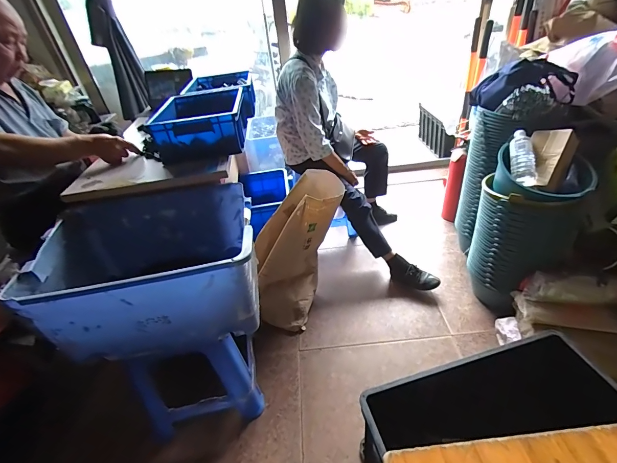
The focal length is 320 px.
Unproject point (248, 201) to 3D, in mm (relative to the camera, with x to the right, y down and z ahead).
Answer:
(-164, -81, 859)

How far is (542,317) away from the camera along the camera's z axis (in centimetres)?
106.0

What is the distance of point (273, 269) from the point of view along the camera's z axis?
4.080ft

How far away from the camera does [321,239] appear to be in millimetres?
1352

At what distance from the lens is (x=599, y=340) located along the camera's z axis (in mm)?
1020

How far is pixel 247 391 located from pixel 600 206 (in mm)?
1345

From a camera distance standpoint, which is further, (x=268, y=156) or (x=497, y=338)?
(x=268, y=156)

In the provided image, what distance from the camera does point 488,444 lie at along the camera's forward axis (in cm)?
32.5

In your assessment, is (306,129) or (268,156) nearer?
(306,129)

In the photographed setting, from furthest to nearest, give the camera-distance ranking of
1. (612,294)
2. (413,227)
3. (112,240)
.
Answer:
(413,227) > (612,294) > (112,240)

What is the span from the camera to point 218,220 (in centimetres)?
101.2

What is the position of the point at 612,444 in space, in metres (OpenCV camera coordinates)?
(0.302, 0.212, 0.313)

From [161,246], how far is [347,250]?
1.007 metres

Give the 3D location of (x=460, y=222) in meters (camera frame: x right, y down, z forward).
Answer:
(0.734, -0.046, 1.522)

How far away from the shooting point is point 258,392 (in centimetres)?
110.2

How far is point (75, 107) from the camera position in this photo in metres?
1.631

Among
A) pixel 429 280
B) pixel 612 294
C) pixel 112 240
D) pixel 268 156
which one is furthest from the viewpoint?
pixel 268 156

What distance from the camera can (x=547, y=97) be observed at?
3.504ft

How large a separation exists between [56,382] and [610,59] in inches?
80.56

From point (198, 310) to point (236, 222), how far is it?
357 mm

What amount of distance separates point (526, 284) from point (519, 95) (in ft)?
2.161

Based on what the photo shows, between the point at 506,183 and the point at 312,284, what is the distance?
0.852 metres

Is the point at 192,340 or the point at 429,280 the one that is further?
the point at 429,280
